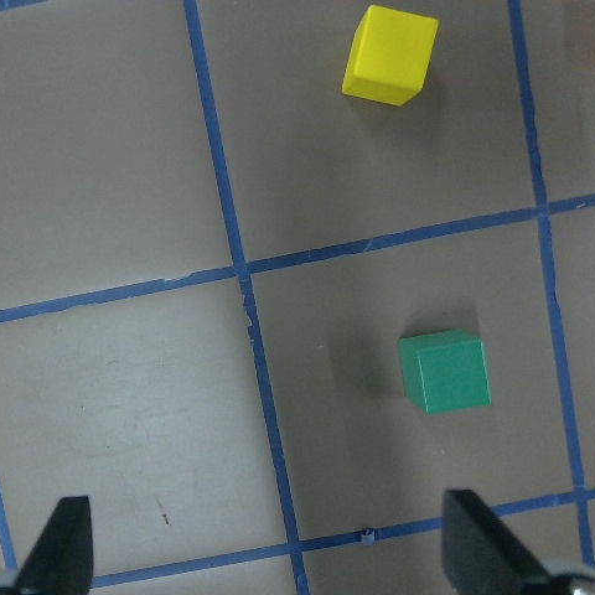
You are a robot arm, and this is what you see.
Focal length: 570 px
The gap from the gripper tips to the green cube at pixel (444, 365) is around 0.301 meters.
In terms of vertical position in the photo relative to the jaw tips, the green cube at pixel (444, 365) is further up.
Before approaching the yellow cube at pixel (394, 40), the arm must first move 0.107 meters to the right and 0.207 meters up.
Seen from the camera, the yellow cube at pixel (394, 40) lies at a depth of 0.393 meters.
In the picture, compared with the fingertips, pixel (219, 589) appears lower.
